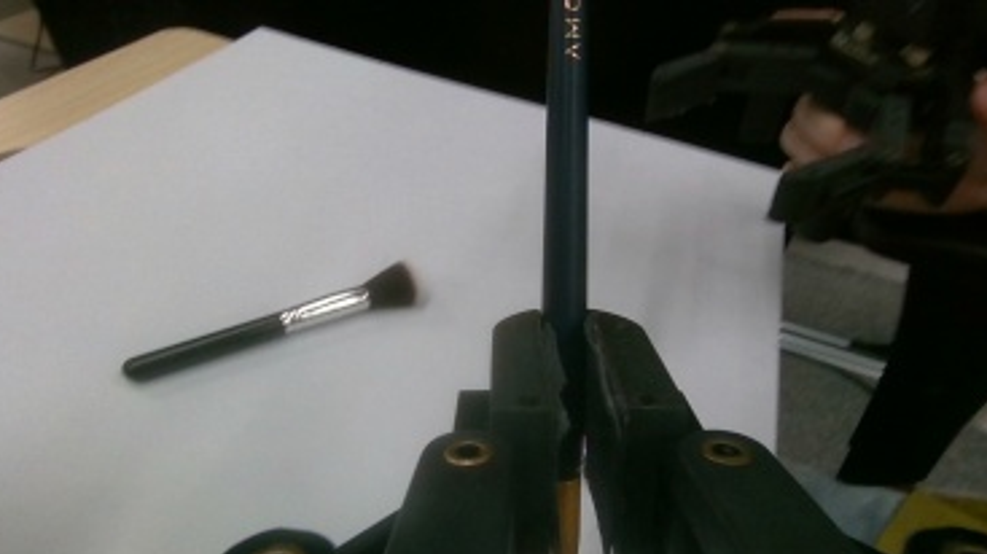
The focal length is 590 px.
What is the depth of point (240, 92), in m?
0.464
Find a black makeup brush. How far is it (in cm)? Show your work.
Pixel: (272, 324)
Edge pixels: (131, 381), (415, 280)
Size in pixels = √((415 - 131)² + (381 - 280)²) = 301 px
Real size ≈ 14.4 cm
Depth = focal length × real size / size in pixels = 590 × 14.4 / 301 = 28.2 cm
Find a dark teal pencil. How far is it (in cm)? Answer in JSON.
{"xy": [563, 160], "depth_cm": 9.1}
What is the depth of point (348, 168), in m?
0.414
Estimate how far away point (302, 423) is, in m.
0.272
